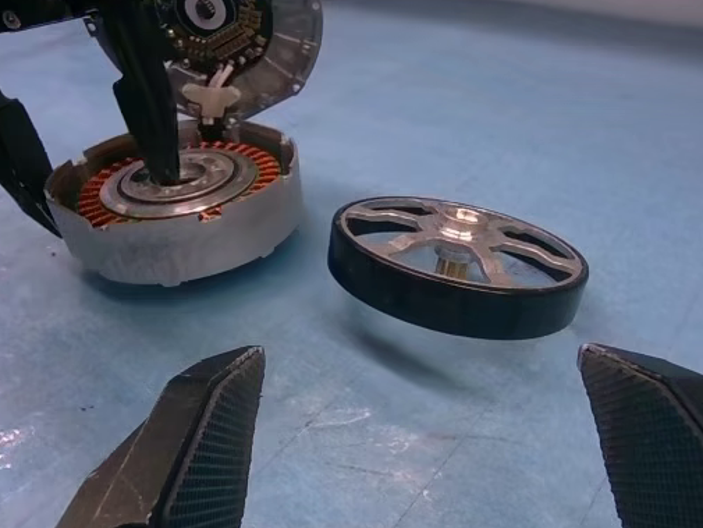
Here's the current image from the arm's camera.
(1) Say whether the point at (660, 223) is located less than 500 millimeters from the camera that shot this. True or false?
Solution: True
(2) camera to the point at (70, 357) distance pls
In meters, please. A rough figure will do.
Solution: Around 0.19 meters
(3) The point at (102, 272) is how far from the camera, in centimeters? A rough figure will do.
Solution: Around 21 centimeters
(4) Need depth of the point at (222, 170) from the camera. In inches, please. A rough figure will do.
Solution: Around 9 inches
